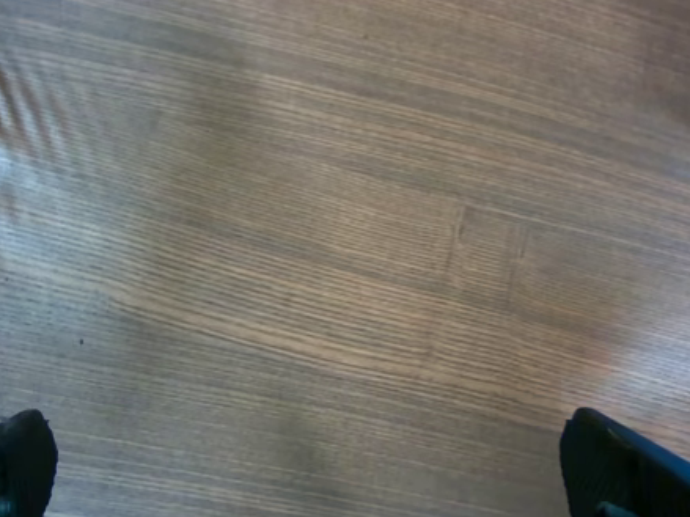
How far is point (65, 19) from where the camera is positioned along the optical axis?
24.4 centimetres

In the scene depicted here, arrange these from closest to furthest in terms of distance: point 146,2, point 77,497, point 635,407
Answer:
point 77,497 → point 146,2 → point 635,407

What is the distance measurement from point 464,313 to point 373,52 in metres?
0.147

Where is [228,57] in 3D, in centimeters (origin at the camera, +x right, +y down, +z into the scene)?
(-6.0, -10.4, 25.9)

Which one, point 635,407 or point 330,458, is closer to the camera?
point 330,458

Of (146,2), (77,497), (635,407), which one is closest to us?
(77,497)

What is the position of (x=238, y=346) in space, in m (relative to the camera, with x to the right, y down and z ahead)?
(-0.052, 0.042, 0.244)

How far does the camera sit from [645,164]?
0.301 m

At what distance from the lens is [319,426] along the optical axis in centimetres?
24.7

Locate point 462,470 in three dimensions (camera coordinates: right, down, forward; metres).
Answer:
(0.059, 0.106, 0.260)

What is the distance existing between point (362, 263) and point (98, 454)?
0.505 feet

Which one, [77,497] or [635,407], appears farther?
[635,407]

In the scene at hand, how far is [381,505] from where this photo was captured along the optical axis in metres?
0.249

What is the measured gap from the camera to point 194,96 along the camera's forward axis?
25.3 centimetres

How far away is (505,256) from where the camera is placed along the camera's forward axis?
0.277m

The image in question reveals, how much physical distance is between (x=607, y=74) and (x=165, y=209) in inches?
10.22

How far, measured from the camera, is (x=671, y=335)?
292mm

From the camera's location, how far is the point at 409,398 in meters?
0.258

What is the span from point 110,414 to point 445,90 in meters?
0.237

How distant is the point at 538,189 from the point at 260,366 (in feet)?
0.580

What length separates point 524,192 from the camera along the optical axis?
284 millimetres

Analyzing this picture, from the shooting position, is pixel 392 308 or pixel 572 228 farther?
pixel 572 228
